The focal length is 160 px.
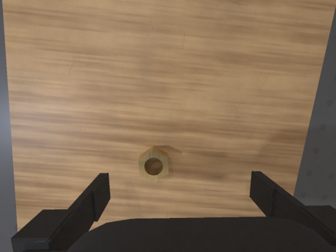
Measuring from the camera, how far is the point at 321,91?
14.8 centimetres

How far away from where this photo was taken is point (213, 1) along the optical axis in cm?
13.3

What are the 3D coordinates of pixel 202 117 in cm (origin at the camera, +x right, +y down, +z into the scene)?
(3.2, -0.8, 14.8)

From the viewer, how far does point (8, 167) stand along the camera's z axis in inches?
5.91

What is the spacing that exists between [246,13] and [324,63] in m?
0.086

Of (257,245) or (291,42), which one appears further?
(291,42)

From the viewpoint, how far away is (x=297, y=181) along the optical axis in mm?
161

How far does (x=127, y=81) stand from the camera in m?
0.141

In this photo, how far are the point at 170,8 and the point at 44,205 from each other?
21.7 centimetres

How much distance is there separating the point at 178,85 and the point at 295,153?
0.133m

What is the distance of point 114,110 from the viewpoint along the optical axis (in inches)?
5.69

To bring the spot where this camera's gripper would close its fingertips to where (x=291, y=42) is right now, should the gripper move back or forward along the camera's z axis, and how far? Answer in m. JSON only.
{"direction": "forward", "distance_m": 0.019}

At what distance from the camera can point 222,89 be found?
0.474 ft

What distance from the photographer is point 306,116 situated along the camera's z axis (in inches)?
5.94

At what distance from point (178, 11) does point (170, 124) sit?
0.315 ft

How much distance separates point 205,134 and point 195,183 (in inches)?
1.96

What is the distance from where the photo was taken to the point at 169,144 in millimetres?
151

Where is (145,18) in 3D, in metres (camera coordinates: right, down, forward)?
(-0.019, -0.090, 0.133)

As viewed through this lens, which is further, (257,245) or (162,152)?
(162,152)

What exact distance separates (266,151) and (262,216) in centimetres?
7.0

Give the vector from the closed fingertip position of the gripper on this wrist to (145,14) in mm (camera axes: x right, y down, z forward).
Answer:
(-28, -138, 12)

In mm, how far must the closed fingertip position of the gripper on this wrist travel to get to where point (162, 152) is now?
35

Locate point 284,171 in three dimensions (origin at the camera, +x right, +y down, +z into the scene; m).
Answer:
(0.116, 0.045, 0.159)
